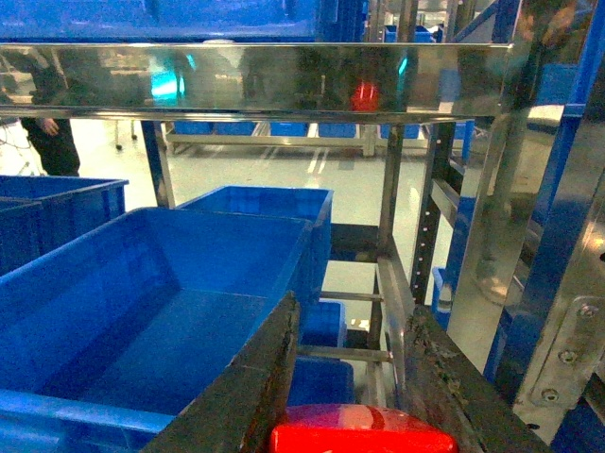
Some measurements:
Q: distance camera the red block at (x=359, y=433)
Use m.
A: Around 0.064 metres.
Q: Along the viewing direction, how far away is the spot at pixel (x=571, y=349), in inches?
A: It's 12.9 inches away.
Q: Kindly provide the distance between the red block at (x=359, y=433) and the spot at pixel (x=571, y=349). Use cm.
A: Somewhere around 35.0 centimetres.
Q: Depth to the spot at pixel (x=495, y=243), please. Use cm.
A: I'd estimate 25.8 centimetres.
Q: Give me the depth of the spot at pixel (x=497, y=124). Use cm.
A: Roughly 22.1 centimetres from the viewpoint.
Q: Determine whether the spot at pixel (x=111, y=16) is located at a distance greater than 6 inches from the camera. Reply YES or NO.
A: YES.
